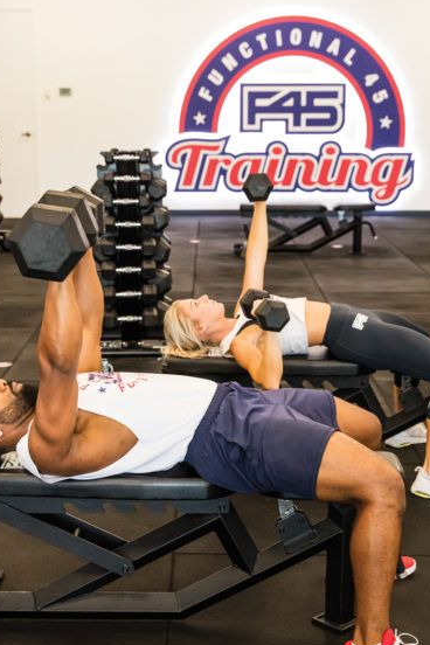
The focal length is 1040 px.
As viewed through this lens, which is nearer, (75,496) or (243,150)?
(75,496)

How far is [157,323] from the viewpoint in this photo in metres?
5.33

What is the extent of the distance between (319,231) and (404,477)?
252 inches

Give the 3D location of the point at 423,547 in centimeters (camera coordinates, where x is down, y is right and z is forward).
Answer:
(64, 59, 293)

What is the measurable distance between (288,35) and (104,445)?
27.2 feet

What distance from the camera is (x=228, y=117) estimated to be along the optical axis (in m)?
10.1

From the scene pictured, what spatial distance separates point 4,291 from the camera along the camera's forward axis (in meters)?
6.79

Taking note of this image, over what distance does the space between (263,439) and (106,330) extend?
3154 mm

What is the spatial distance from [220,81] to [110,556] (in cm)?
816

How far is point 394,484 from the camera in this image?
2.21 metres

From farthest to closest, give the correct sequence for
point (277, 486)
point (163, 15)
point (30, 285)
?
1. point (163, 15)
2. point (30, 285)
3. point (277, 486)

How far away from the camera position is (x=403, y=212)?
1034 cm

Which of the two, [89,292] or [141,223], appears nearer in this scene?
[89,292]

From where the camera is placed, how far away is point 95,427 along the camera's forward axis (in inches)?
89.3

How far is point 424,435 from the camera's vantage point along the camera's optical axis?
382 centimetres

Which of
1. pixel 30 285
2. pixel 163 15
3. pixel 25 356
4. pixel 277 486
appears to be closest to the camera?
pixel 277 486

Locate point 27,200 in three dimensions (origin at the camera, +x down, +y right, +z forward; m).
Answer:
(-1.20, -1.84, 10.25)

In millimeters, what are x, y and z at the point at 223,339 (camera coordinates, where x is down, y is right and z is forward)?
(54, 28, 3291)

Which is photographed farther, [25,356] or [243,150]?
[243,150]

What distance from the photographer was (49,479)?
2.29 metres

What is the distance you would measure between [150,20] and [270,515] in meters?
7.63

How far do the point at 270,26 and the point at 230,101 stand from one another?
777 mm

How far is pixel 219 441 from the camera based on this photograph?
2.32 meters
